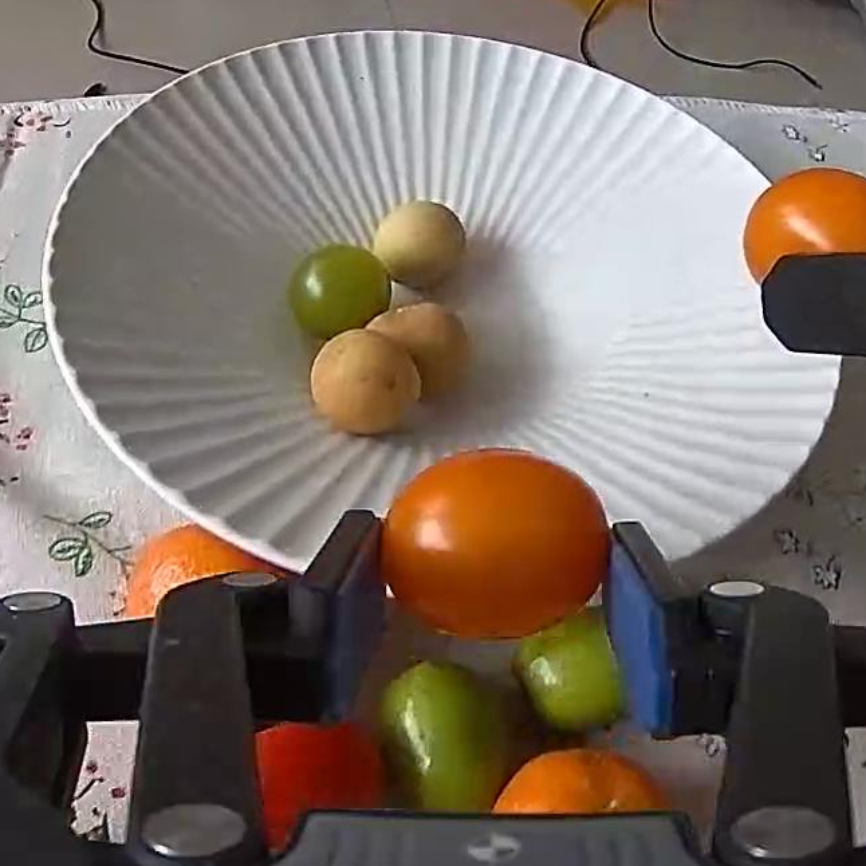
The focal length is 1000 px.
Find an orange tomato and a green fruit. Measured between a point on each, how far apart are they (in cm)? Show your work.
Orange tomato: at (492, 547), depth ≈ 13.9 cm
Green fruit: at (338, 288), depth ≈ 25.7 cm
Gap across the image ≈ 5.6 cm
Depth gap = 25.7 − 13.9 = 11.8 cm
Distance = √(gap across the image² + depth gap²) = √(5.6² + 11.8²) = 13.1 cm
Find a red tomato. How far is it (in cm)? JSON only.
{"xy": [322, 775], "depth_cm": 16.6}
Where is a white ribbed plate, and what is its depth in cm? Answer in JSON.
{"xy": [657, 252], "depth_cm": 29.5}
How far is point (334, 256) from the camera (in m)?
0.26
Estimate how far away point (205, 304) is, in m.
0.25
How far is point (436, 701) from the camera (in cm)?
18.6
